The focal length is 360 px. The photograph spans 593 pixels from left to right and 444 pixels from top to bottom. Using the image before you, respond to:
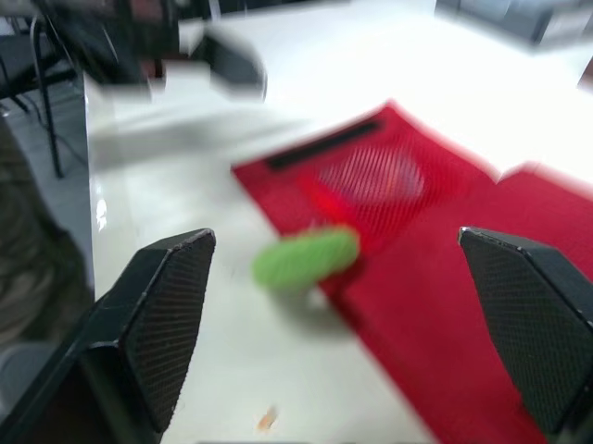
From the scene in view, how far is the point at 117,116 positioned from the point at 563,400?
0.471 metres

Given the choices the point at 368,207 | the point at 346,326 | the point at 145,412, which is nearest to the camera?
the point at 145,412

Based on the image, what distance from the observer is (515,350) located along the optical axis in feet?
0.249

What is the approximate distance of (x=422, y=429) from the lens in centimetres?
17.9

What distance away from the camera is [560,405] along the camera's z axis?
2.49 inches

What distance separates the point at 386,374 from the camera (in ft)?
0.655

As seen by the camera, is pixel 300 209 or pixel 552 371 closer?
pixel 552 371

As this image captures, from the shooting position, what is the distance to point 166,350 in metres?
0.067

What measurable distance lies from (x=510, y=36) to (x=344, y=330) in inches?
21.54

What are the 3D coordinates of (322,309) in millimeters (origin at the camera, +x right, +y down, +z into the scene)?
(14, 58, 229)

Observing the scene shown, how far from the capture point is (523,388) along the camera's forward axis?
7.4 cm

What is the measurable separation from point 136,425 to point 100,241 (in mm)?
261

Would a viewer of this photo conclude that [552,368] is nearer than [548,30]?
Yes

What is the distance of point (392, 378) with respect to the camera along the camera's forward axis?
197mm

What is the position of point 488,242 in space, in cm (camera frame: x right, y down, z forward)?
(4.6, 0.6, 8.8)

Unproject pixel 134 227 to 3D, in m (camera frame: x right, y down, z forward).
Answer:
(-0.137, 0.007, 0.297)

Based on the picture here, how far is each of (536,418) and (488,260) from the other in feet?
0.113

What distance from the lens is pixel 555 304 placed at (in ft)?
0.209

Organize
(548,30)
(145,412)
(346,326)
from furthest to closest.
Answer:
(548,30)
(346,326)
(145,412)

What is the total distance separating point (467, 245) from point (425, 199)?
0.215 meters

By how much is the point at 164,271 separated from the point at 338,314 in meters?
0.173

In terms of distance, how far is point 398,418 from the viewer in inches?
7.28

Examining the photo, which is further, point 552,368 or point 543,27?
point 543,27
